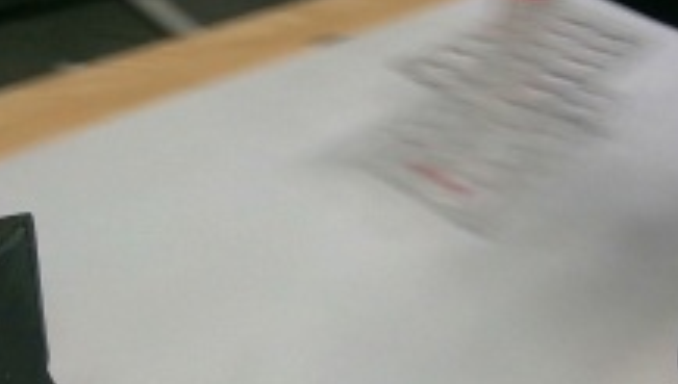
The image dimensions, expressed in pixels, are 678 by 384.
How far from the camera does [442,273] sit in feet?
1.14

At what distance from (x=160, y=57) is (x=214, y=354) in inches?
11.87

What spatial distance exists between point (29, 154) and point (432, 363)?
0.25m

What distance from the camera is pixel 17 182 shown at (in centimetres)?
35.9

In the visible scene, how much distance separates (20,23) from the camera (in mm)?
1752

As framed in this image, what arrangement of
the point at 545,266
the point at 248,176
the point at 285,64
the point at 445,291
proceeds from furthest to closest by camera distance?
the point at 285,64
the point at 248,176
the point at 545,266
the point at 445,291

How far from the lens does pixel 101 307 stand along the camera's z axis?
30.1cm

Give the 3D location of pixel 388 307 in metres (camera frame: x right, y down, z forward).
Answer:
(0.023, 0.056, 0.325)

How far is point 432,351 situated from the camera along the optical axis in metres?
0.31

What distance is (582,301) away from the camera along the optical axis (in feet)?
1.13

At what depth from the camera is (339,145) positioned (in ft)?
1.39

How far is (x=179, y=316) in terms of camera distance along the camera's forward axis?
30.4 cm

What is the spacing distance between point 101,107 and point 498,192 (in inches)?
10.67

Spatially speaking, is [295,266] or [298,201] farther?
[298,201]

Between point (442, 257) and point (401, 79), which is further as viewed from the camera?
point (401, 79)

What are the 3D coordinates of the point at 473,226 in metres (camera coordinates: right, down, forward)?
(0.072, 0.019, 0.374)

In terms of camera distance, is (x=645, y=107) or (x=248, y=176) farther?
(x=645, y=107)

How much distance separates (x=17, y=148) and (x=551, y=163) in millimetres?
335

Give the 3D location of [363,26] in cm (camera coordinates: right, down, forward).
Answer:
(2.1, -14.4, 60.2)

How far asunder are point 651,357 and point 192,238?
0.23 meters

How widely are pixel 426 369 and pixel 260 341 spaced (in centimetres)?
7.4

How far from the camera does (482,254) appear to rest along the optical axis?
0.36 meters

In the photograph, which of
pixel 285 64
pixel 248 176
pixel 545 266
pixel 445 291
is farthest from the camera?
pixel 285 64
